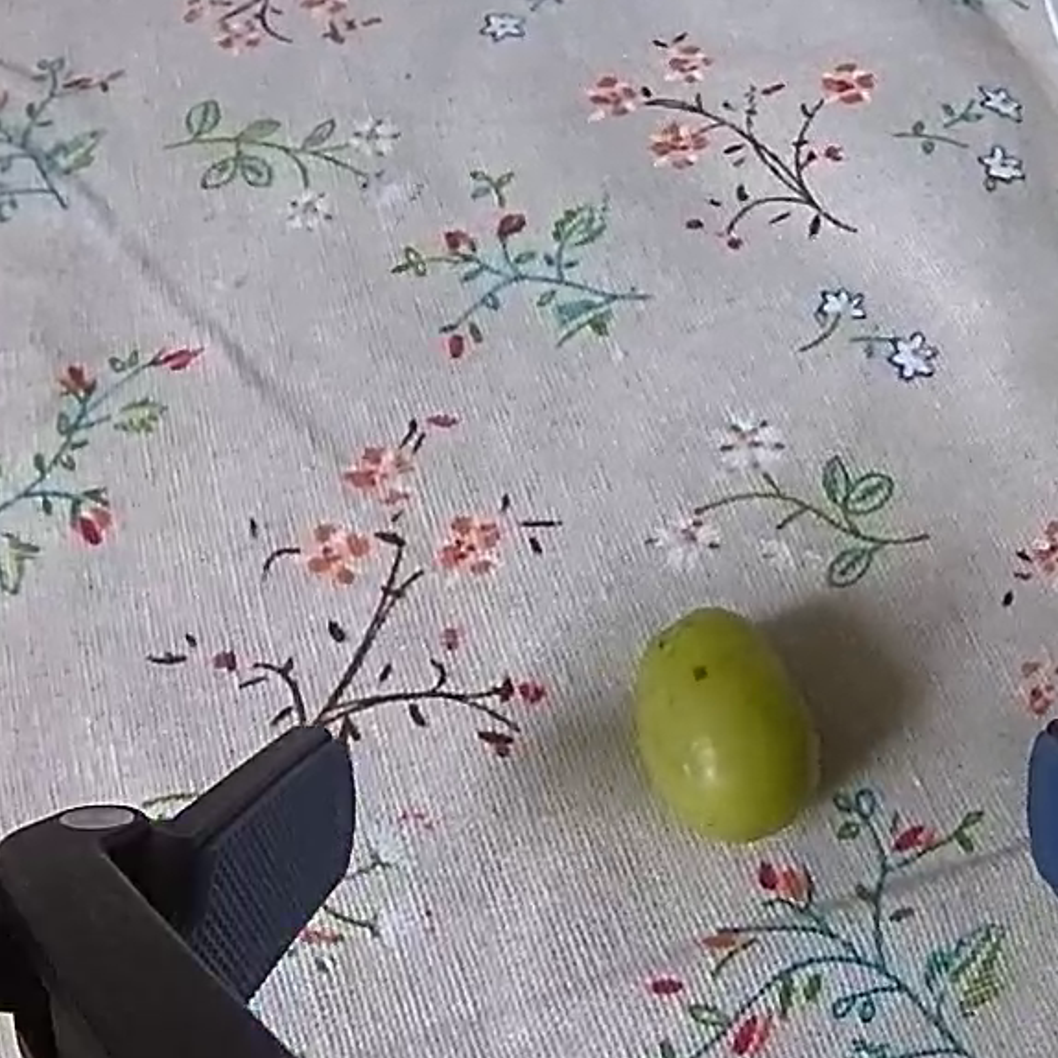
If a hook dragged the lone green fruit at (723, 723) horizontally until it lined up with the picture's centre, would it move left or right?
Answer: left
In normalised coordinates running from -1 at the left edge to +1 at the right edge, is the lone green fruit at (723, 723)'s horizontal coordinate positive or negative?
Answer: positive
